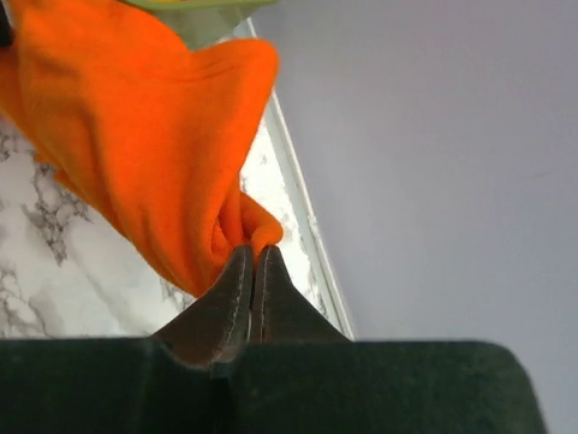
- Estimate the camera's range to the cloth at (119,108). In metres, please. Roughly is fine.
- about 0.20 metres
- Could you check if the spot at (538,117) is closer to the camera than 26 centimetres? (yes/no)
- no
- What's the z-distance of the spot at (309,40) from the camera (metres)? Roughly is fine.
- about 0.65 metres
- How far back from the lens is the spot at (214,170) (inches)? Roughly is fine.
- about 7 inches
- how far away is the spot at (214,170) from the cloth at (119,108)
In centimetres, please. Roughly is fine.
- about 6 centimetres
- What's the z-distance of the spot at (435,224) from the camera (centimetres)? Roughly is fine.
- about 57 centimetres
